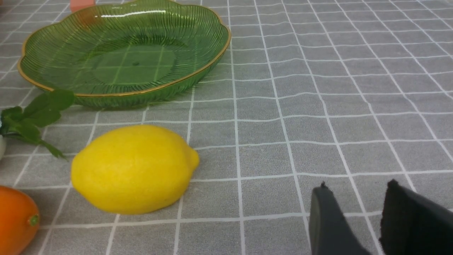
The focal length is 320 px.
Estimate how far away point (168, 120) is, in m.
0.330
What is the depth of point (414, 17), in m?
0.498
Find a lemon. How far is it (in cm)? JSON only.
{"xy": [132, 168], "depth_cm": 21.6}
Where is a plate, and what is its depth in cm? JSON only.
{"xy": [126, 53], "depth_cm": 43.8}
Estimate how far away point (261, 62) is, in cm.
41.4
